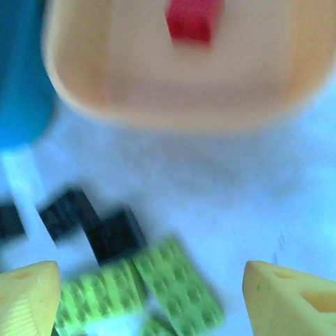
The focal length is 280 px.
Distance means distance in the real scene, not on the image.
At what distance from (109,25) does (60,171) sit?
0.12m

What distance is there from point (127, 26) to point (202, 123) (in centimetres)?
13.1

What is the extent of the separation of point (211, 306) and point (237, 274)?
0.03 meters

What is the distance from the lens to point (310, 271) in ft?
0.60

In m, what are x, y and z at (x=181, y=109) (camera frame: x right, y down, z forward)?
(0.010, -0.044, 0.208)

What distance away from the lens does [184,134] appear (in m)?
0.21

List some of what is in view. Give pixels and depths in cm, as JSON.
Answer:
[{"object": "orange tub", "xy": [262, 84], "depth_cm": 20.1}]

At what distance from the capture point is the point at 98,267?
202mm

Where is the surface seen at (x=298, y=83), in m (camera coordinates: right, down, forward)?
(0.087, -0.057, 0.190)

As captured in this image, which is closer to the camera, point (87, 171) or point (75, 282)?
point (75, 282)

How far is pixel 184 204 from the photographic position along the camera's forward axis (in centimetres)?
20.0

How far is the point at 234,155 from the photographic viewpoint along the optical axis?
20.0 centimetres

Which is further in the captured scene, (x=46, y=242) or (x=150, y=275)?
(x=46, y=242)

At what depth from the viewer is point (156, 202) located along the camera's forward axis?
0.667 ft

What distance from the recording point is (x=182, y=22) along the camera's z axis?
19.0 centimetres

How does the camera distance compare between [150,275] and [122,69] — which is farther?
[122,69]

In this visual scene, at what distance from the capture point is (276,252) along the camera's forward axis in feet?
0.61

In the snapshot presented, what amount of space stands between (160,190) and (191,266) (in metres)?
0.06
